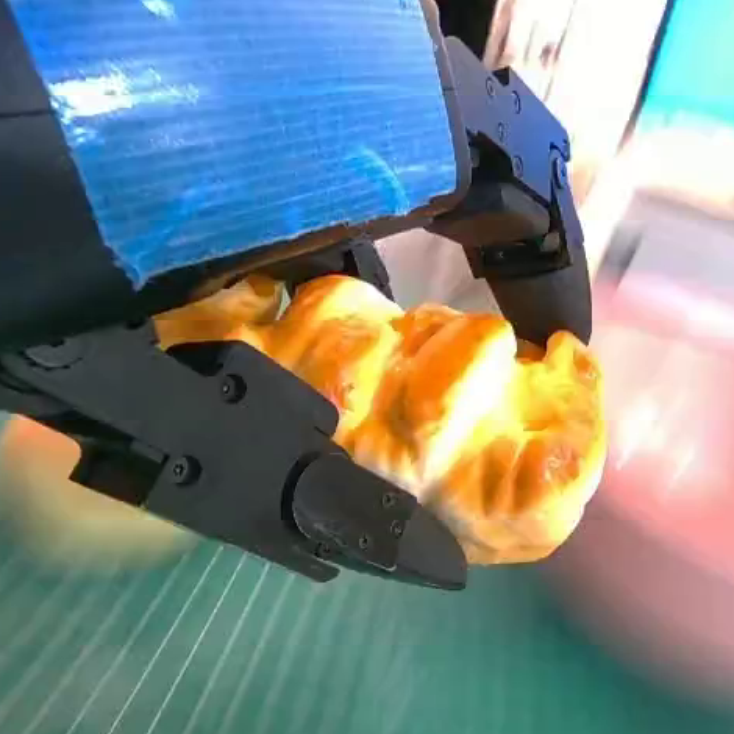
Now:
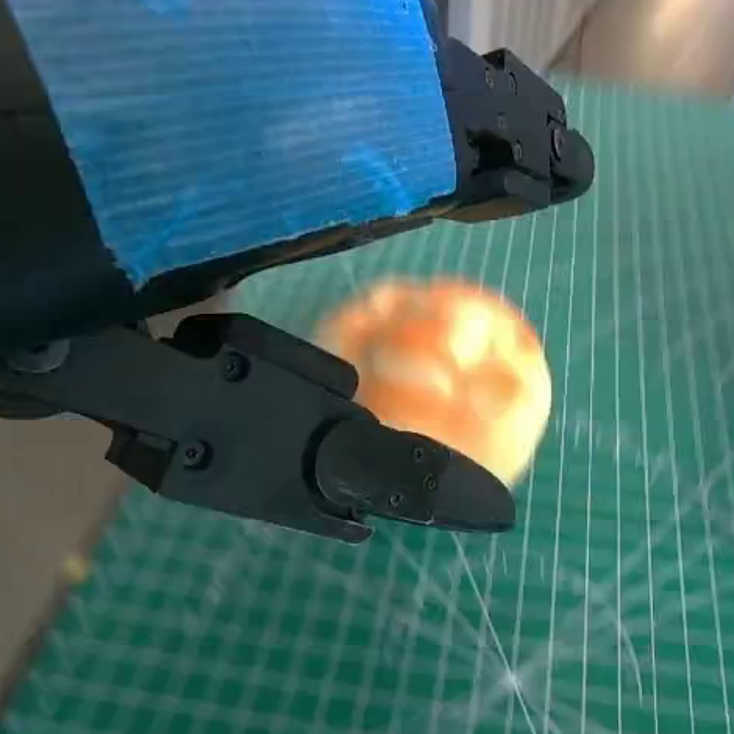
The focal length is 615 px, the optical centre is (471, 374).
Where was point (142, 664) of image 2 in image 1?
out of view
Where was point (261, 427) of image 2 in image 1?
on the gripper
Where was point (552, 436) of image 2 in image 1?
hidden
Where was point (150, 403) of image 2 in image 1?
on the gripper
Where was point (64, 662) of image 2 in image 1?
out of view
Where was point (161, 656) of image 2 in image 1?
out of view
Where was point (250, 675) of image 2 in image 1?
out of view
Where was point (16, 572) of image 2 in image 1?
out of view
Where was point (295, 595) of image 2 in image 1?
out of view
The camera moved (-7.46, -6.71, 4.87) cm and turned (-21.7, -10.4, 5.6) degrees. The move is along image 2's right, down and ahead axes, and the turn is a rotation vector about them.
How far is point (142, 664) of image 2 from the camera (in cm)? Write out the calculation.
Same point in image 1: out of view, so can't triangulate
Depth by eye ≈ 16.0 cm
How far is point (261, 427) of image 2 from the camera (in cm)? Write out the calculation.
Same point in image 1: it moves with the camera, so can't triangulate
Depth by eye ≈ 8.5 cm
